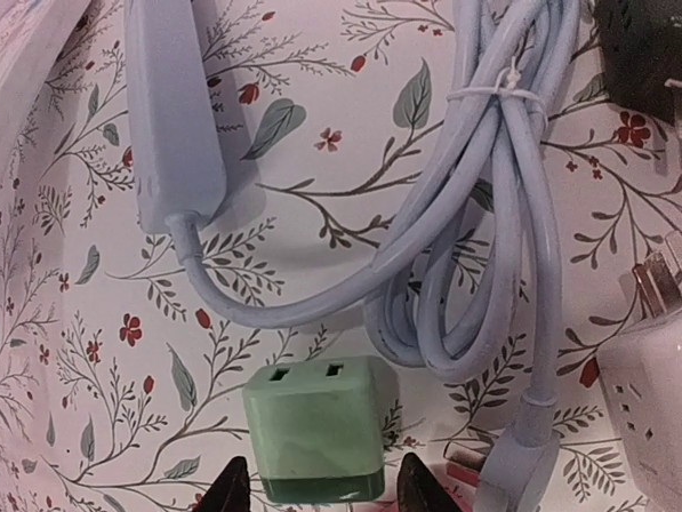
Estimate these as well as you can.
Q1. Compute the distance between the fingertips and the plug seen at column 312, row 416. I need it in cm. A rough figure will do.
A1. 2 centimeters

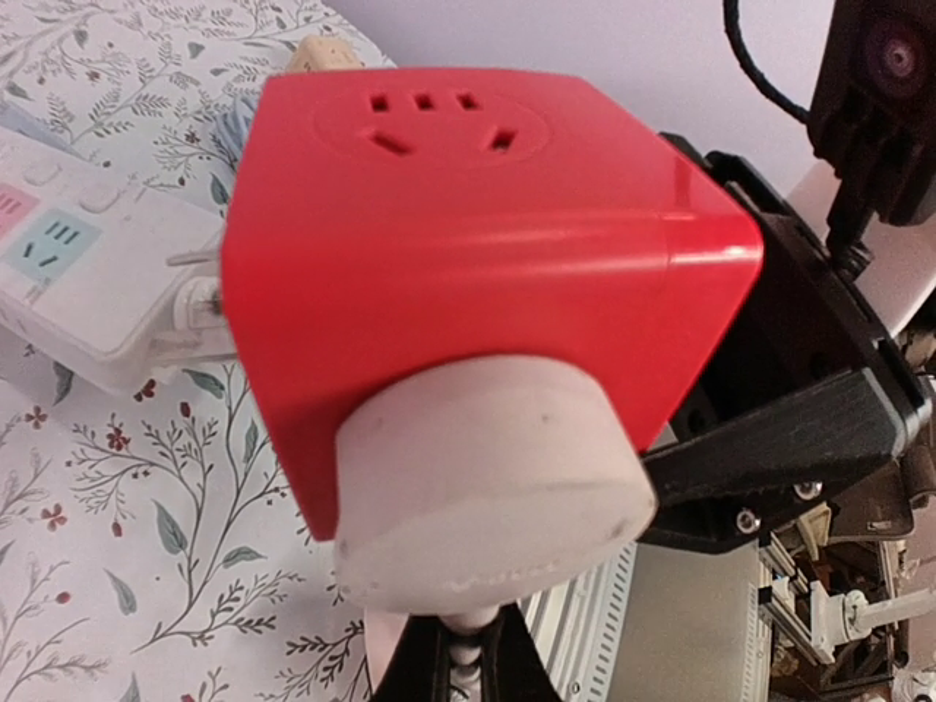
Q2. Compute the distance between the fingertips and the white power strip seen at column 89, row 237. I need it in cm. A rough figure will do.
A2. 17 centimeters

